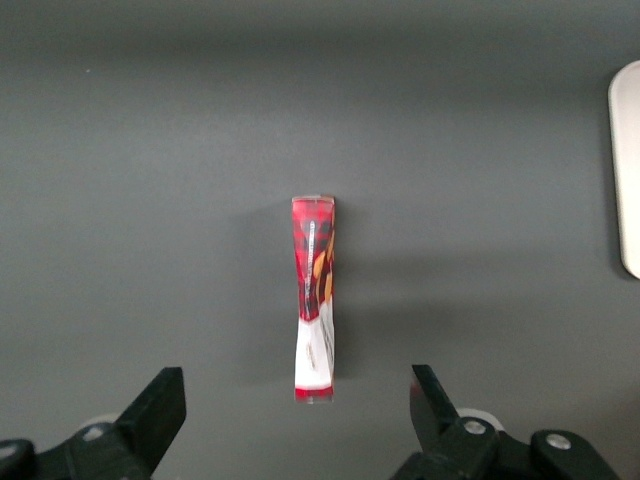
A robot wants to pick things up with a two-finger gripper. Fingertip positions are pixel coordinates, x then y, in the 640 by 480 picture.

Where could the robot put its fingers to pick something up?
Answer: [[289, 298], [327, 297]]

